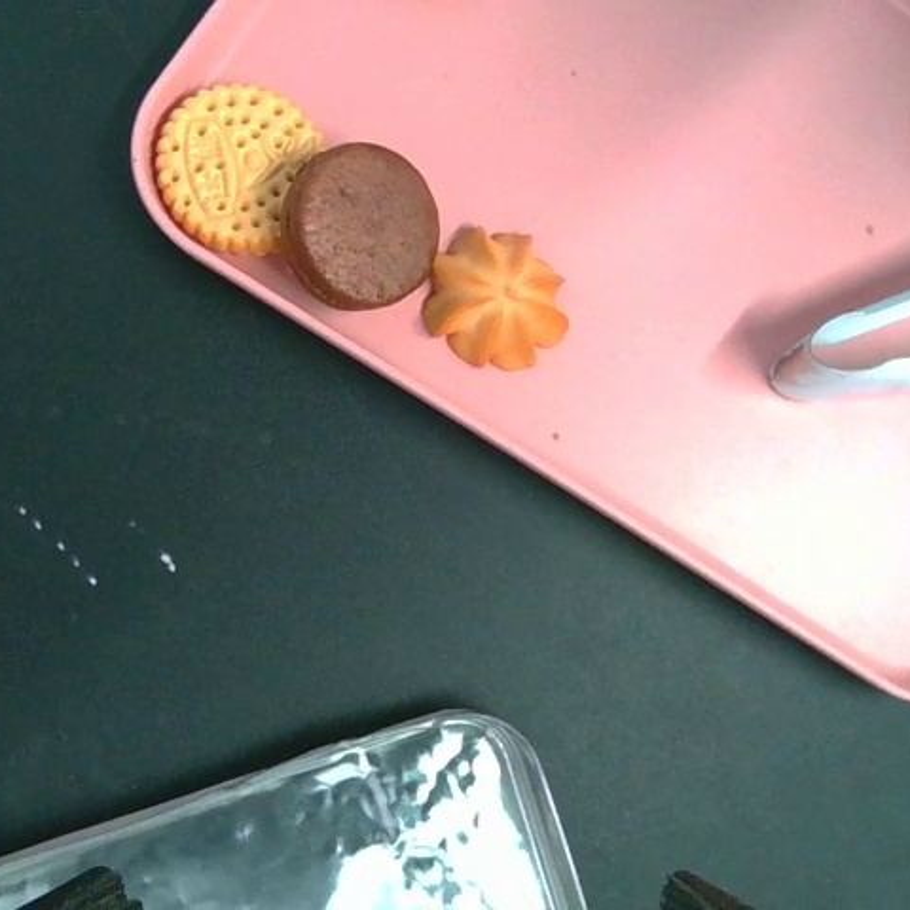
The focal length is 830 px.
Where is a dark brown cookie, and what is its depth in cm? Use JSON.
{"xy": [361, 236], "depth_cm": 21.8}
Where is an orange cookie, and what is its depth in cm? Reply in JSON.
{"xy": [237, 141], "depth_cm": 22.7}
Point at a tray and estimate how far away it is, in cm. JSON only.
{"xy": [685, 137], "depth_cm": 26.3}
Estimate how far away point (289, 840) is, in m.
0.221
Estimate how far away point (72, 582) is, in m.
0.221
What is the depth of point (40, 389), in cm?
22.5
